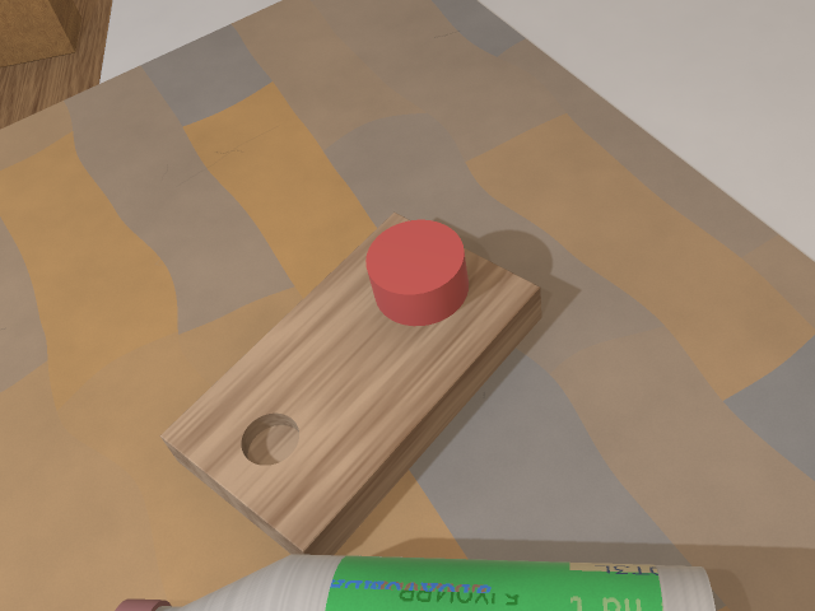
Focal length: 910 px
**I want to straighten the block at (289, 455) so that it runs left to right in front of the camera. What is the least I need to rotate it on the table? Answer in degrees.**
~50°

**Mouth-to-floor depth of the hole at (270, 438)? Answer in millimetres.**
~10 mm

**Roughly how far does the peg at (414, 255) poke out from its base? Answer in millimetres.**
~22 mm

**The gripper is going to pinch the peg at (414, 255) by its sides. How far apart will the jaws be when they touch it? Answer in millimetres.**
~43 mm

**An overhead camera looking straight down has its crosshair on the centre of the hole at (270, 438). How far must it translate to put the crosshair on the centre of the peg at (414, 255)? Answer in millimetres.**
~97 mm

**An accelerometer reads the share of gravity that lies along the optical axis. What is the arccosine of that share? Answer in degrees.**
~39°

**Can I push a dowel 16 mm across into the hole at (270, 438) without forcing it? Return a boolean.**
true

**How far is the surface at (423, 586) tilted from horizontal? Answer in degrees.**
~25°

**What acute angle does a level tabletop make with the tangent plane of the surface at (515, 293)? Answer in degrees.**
~0°

